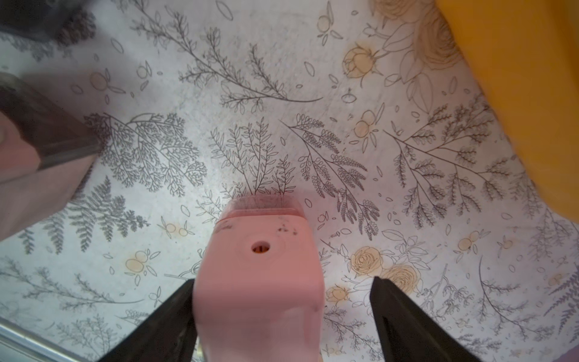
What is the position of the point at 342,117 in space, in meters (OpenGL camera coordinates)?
(0.037, 0.037, -0.135)

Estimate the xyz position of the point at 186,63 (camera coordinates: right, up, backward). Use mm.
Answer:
(-58, 62, -119)

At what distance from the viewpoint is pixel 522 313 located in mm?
215

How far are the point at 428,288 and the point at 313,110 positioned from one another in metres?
0.191

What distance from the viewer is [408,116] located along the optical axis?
0.138 meters

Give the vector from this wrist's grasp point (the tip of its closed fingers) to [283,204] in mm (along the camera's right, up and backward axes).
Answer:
(-2, 32, -57)

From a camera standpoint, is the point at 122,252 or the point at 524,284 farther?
the point at 524,284

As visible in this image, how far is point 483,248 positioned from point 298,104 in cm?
20.4

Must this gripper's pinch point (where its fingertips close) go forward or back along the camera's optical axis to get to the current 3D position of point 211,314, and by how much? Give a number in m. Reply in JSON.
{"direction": "back", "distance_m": 0.020}

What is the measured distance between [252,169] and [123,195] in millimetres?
90

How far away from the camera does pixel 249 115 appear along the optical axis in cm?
13.0

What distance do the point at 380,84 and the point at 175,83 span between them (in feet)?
0.415

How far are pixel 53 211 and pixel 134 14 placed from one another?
0.120 m

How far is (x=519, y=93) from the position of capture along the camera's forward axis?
0.107m

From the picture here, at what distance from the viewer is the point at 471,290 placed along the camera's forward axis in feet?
0.648

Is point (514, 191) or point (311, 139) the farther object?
point (514, 191)

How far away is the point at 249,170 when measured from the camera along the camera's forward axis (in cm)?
14.2

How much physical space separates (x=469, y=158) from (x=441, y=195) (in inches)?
1.24

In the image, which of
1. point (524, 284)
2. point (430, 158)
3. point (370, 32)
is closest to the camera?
point (370, 32)

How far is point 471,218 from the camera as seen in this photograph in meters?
0.170

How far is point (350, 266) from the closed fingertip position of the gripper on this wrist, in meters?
0.100

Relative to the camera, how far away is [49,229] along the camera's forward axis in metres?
0.144

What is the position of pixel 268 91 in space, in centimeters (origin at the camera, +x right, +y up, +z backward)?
(-1.1, 5.0, -12.7)

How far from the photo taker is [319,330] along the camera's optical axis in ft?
0.282

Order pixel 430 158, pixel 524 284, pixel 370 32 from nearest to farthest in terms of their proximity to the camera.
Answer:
pixel 370 32 → pixel 430 158 → pixel 524 284

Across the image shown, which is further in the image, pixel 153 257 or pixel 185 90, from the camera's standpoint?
pixel 153 257

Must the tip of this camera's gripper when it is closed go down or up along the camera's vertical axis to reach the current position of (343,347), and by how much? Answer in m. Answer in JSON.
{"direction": "down", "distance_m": 0.112}
